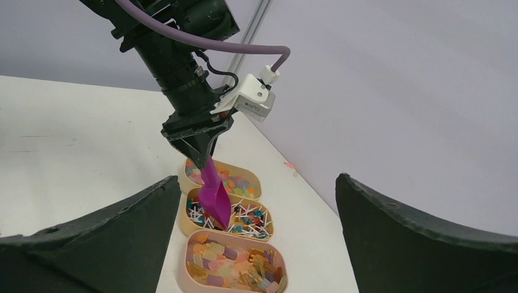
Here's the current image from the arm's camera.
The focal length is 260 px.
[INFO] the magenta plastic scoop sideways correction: Left: 8 cm.
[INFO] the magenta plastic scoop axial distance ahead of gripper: 15 cm.
